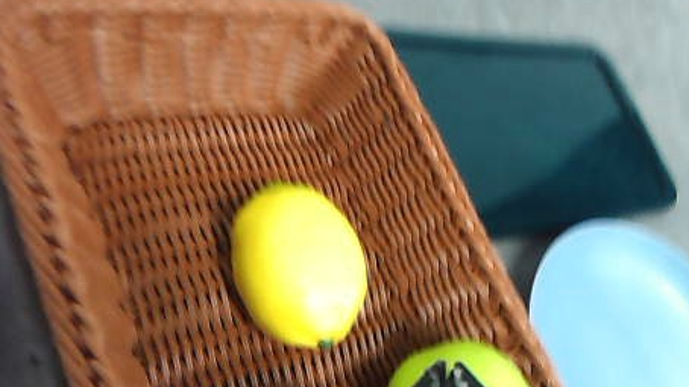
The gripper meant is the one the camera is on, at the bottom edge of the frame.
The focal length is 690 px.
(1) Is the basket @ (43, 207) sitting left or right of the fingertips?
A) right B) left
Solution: B)
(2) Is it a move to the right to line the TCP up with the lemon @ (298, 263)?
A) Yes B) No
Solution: B)
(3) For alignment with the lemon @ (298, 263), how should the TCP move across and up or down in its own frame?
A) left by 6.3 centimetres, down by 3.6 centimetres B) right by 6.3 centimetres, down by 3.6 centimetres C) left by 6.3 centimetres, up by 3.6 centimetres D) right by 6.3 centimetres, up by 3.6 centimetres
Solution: A)
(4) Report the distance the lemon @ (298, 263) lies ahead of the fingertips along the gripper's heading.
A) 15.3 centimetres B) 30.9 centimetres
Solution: A)
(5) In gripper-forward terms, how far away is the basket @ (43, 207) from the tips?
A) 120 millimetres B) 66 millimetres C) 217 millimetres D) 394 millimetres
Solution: A)
